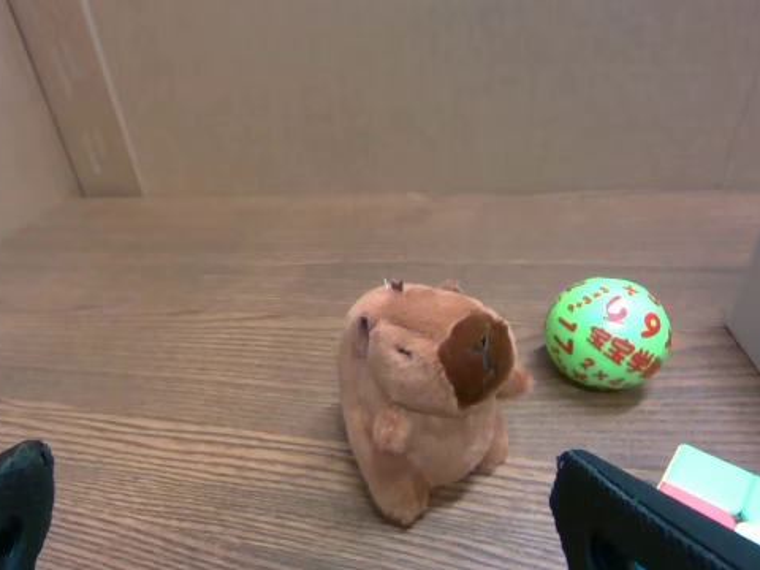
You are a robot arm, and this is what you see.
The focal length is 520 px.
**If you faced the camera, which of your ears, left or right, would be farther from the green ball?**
Right.

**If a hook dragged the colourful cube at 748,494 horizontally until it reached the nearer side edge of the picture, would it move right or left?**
Right.

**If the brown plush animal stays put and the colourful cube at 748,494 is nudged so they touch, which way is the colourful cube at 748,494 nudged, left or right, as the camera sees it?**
Left.

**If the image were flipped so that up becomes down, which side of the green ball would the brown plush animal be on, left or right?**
Left.

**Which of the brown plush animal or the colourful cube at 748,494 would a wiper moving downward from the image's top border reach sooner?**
The brown plush animal.

